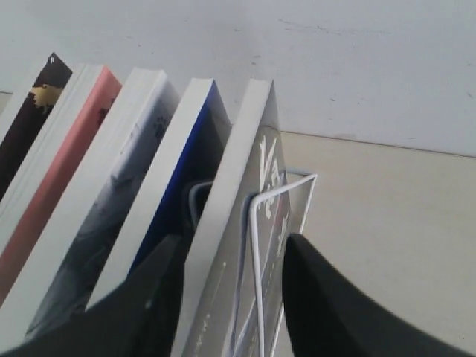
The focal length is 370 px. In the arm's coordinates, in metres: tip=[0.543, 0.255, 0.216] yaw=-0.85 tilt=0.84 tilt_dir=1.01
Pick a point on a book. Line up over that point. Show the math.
Book: at (32, 102)
Spot straight below the gripper: (309, 308)
Error right in the picture ≈ -0.137 m
Error up in the picture ≈ 0.106 m
Picture right, in the arm's axes = (cos(yaw), sin(yaw)) = (cos(-0.85), sin(-0.85)) = (0.660, -0.751)
Picture up, in the arm's axes = (-sin(yaw), cos(yaw)) = (0.751, 0.660)
Move = error right × picture right + error up × picture up = -0.137 × (0.660, -0.751) + 0.106 × (0.751, 0.660) = (-0.011, 0.173) m
Goal = tip + move = (0.543, 0.255) + (-0.011, 0.173) = (0.532, 0.428) m
Length of the move = √((-0.011)² + 0.173²) = 0.173 m
Lined up to begin with (within 0.02 m)? 0.173 ≥ 0.02, so no
